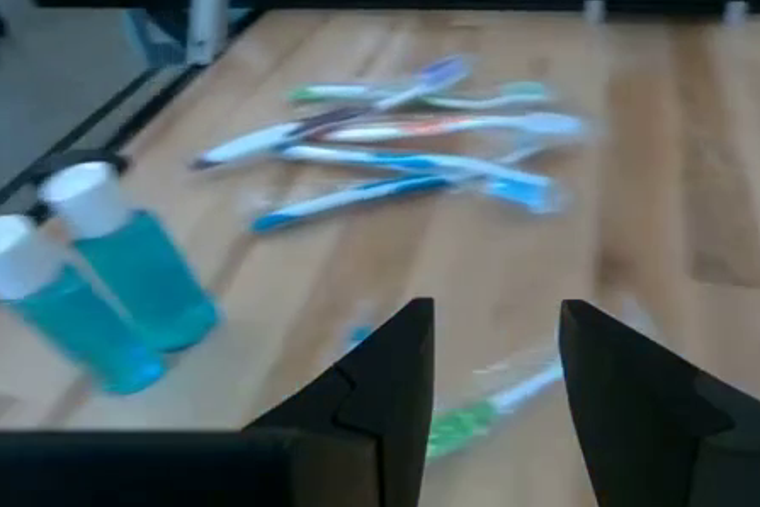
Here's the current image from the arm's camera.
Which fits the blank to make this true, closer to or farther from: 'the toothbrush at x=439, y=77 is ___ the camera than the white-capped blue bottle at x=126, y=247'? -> Farther from
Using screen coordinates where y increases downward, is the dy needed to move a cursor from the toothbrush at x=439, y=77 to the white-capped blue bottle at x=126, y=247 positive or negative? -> Positive
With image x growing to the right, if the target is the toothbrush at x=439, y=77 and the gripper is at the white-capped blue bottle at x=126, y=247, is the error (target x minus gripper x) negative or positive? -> Positive
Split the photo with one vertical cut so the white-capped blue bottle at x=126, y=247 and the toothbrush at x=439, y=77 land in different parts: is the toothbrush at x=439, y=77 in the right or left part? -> Right
